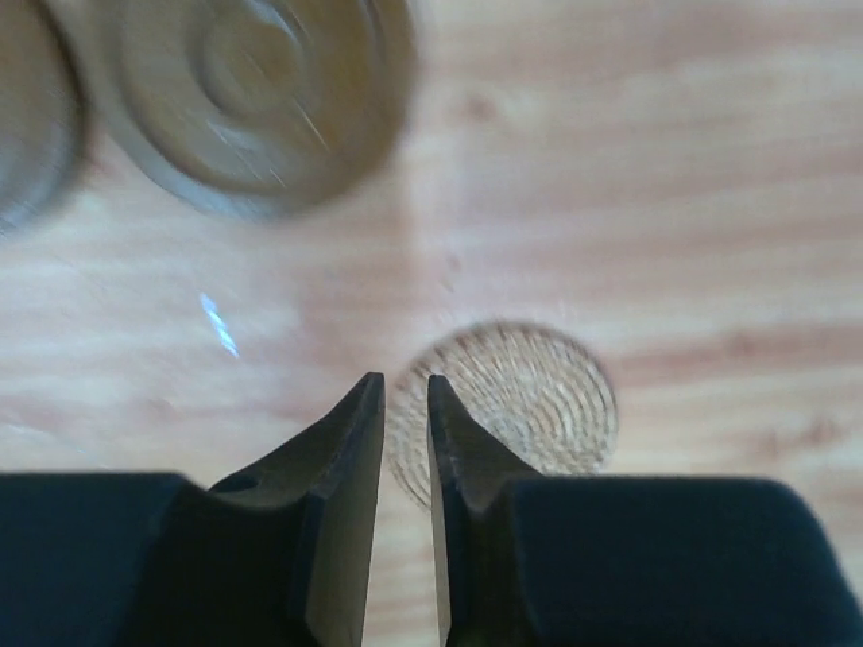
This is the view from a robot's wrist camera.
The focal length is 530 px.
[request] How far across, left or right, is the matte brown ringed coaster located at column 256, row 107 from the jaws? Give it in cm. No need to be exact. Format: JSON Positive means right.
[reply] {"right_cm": -5}
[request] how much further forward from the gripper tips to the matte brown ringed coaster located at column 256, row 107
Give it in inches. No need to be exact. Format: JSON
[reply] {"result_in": 4}
